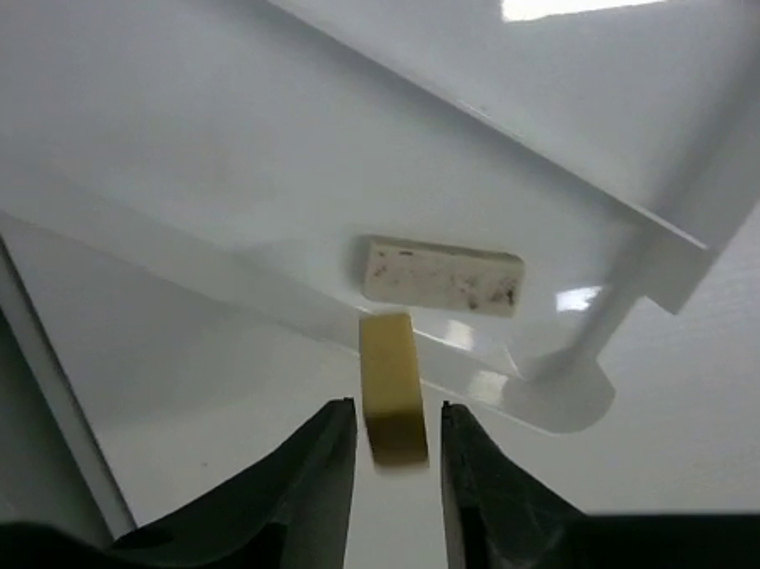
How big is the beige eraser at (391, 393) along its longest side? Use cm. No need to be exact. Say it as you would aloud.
Three centimetres.
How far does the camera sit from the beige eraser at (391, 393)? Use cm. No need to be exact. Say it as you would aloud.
Fourteen centimetres.
